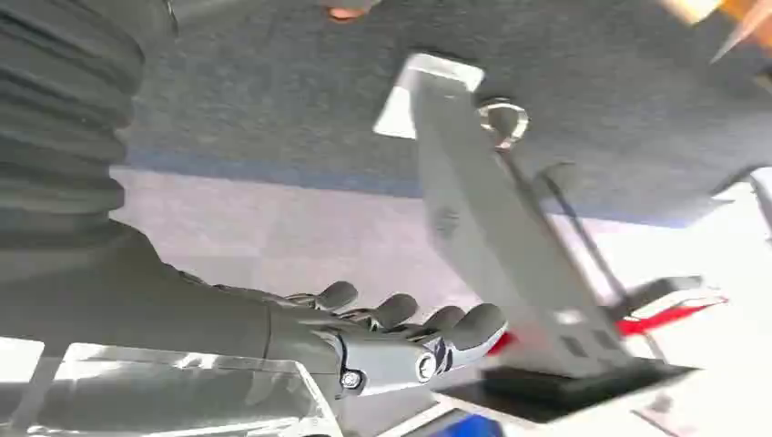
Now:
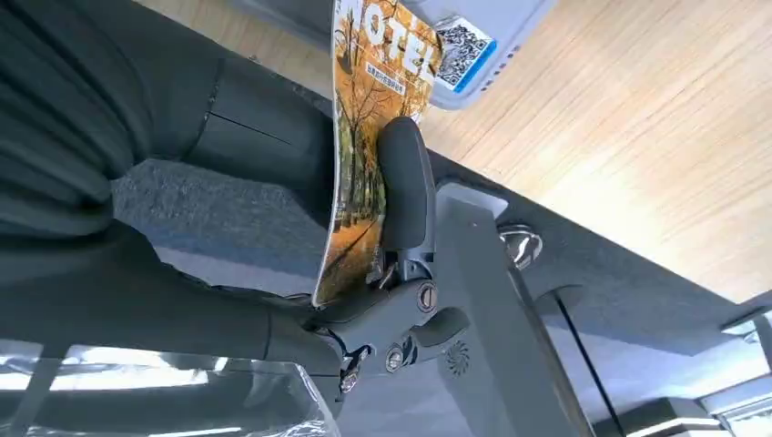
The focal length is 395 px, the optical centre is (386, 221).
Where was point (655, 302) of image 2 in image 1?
[647, 173]
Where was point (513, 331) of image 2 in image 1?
[497, 188]
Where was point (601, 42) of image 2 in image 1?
out of view
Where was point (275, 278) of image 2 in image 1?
[260, 190]
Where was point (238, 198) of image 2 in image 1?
[199, 101]
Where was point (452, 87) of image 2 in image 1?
out of view
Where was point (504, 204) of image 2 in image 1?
[480, 74]
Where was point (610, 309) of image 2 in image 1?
[602, 185]
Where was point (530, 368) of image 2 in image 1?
[516, 217]
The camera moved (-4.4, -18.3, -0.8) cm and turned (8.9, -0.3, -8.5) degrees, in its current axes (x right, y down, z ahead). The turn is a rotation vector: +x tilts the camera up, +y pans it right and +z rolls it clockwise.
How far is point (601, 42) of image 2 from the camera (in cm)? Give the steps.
Match in image 1: out of view, so can't triangulate
Estimated depth ~ 17.8 cm
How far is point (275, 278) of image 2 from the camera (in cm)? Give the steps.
Match in image 1: (260, 190)
Lens distortion: small
Without the rotation = (260, 190) rotated by (-8.9, 0.3, 8.5) degrees = (264, 233)
Parallax in y = 233 - 278 = -45 px
Pixels from centre = 233 - 221 = 12 px
Depth = (focal length * move down - pixels from centre * move ahead) / parallax = (395 * (-18.3) - 12 * (-0.8)) / (-45) = (-7228.5 - (-9.6)) / (-45) = -7218.9 / (-45) = 160.4 cm
